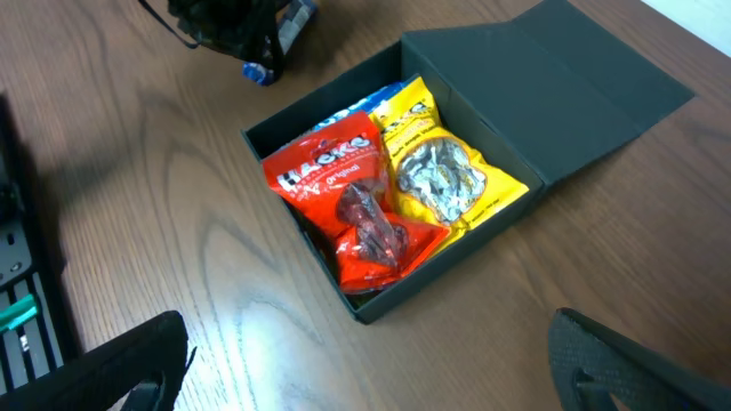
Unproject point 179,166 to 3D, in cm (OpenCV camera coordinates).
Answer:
(-21.2, -4.4, 42.9)

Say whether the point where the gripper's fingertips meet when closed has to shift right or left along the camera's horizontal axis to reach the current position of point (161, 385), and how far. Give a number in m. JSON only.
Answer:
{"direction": "left", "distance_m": 0.048}

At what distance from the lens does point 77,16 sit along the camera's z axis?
0.549 m

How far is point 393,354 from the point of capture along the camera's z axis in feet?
1.079

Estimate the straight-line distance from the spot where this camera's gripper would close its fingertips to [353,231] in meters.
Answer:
0.214

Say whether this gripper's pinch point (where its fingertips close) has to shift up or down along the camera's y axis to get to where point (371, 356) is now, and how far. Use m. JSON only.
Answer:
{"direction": "down", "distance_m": 0.102}

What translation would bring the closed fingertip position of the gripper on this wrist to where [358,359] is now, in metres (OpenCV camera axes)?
(-0.003, 0.104, 0.236)

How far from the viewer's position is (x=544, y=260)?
1.130 ft

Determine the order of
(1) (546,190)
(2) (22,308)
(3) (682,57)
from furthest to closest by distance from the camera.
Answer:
(3) (682,57), (2) (22,308), (1) (546,190)

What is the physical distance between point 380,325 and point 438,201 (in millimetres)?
125

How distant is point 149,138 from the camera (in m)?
0.449

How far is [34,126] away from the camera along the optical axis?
1.568ft

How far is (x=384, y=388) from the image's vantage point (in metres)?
0.319

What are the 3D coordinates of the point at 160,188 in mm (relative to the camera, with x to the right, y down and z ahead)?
(-230, -17, 421)

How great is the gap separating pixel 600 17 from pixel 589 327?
504mm

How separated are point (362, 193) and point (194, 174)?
0.233 m

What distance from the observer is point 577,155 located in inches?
12.52

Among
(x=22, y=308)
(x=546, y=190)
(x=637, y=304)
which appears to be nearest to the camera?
(x=546, y=190)

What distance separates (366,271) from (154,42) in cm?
45.7

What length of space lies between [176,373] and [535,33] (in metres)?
0.500

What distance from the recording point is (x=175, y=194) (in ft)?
1.363

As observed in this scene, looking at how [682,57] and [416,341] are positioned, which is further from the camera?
[682,57]

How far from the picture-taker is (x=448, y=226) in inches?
12.57

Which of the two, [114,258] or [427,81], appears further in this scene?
[114,258]

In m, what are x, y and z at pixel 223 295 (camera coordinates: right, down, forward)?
(-0.137, 0.091, 0.366)

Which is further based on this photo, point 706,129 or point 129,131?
point 129,131
